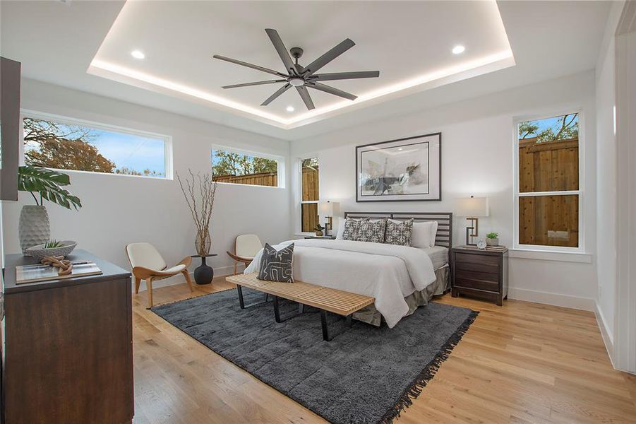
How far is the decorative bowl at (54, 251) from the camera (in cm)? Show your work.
Endpoints: (25, 253), (76, 246)
True size ≈ 29.9 cm
Size in pixels = √((76 - 25)² + (253 - 246)²) = 51 px
Focal length ≈ 300 px
Distance from the camera = focal length × true size / size in pixels = 300 × 29.9 / 51 = 175.9 cm
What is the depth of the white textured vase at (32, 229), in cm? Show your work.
Endpoints: (25, 205), (25, 254)
True size ≈ 31.3 cm
Size in pixels = 254 - 205 = 49 px
Distance from the camera = focal length × true size / size in pixels = 300 × 31.3 / 49 = 191.6 cm
